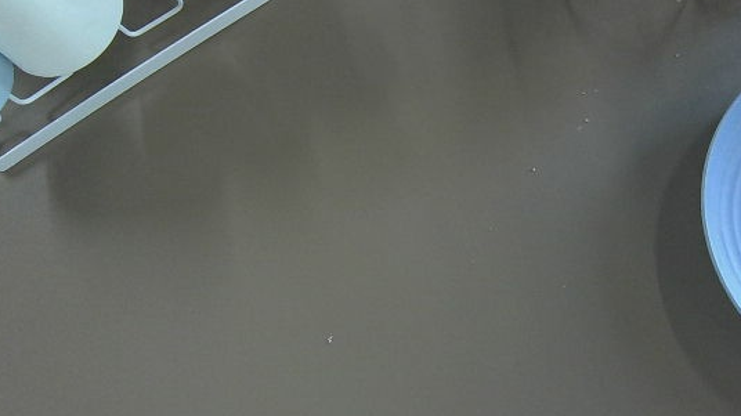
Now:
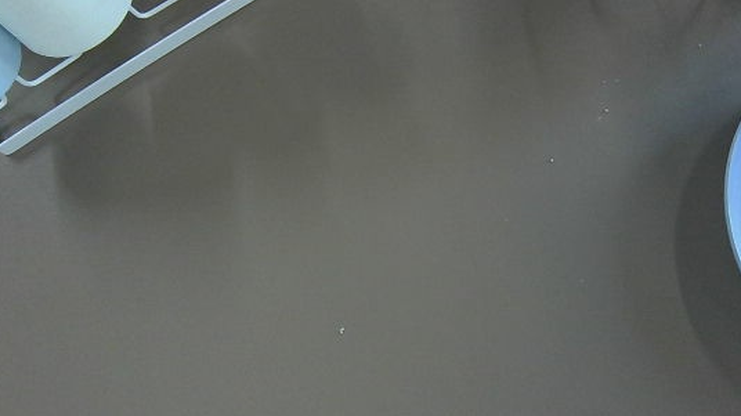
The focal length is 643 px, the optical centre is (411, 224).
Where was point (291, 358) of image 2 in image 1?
[280, 367]
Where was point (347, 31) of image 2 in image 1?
[333, 46]
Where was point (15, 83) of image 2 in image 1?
[9, 102]
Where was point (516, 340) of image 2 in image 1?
[501, 346]
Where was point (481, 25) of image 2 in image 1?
[464, 39]
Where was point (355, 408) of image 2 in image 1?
[345, 415]
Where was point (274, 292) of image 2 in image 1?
[264, 302]
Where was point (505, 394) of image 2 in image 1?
[491, 400]
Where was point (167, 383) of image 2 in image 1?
[160, 394]
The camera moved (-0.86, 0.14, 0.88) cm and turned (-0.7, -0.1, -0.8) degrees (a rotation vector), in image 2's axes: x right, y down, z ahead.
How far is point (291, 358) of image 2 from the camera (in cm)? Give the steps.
Match in image 1: (280, 367)
Lens distortion: small
Corrected for the turn = (280, 367) rotated by (0.7, 0.1, 0.8) degrees = (280, 357)
Shift in x = 280 - 291 = -11 px
Pixels from centre = 280 - 411 = -131 px
Depth = (focal length * move right - pixels from centre * move ahead) / shift = (643 * (-0.86) - (-131) * 0.88) / (-11) = (-552.98 - (-115.28)) / (-11) = -437.7 / (-11) = 39.8 cm
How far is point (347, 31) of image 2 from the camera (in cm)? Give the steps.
Match in image 1: (333, 46)
Lens distortion: small
Corrected for the turn = (333, 46) rotated by (0.7, 0.1, 0.8) degrees = (336, 36)
Shift in x = 336 - 347 = -11 px
Pixels from centre = 336 - 411 = -75 px
Depth = (focal length * move right - pixels from centre * move ahead) / shift = (643 * (-0.86) - (-75) * 0.88) / (-11) = (-552.98 - (-66)) / (-11) = -486.98 / (-11) = 44.3 cm
